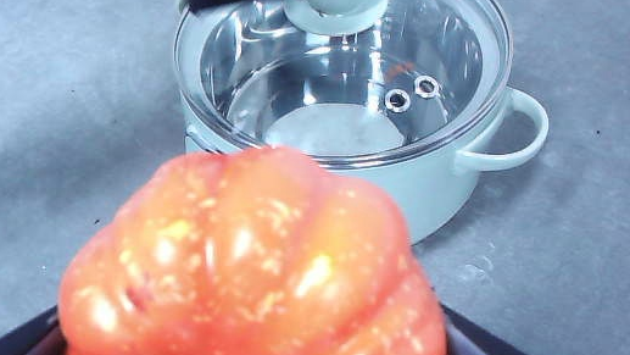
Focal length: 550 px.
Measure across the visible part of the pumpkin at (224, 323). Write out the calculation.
True span ≈ 6.5 cm
Opposite edges: (61, 323), (444, 323)
Span in the image = 444 − 61 = 383 px
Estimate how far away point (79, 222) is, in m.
0.497
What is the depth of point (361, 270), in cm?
8.7
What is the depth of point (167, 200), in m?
0.094
